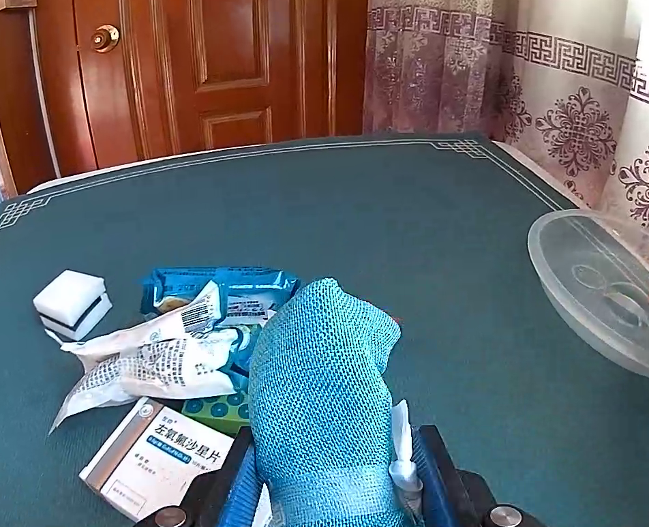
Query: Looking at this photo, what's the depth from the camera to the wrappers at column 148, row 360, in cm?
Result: 20.5 cm
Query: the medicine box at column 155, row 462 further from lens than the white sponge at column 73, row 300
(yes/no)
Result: no
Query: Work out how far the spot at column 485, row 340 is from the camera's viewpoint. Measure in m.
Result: 0.280 m
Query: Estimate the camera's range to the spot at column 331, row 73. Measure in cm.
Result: 102.1 cm
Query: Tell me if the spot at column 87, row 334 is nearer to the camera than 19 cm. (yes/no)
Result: no
